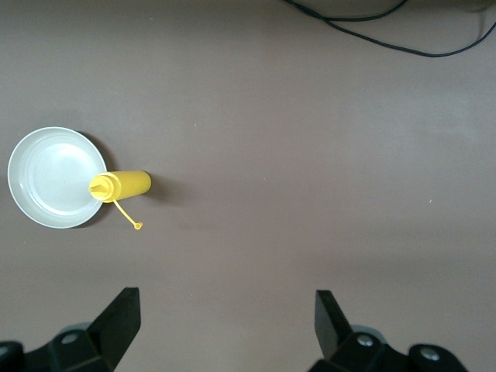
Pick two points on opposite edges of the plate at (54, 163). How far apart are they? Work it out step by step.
True size ≈ 19.7 cm
Edge pixels: (50, 226), (61, 128)
Size in pixels = √((61 - 50)² + (226 - 128)²) = 99 px
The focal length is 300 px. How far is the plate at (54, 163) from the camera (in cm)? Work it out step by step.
Distance = focal length × true size / size in pixels = 300 × 19.7 / 99 = 59.7 cm
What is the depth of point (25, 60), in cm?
58.5
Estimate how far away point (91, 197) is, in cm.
59.5
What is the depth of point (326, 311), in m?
0.125
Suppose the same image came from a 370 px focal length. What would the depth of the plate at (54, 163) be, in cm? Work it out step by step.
Distance = focal length × true size / size in pixels = 370 × 19.7 / 99 = 73.6 cm
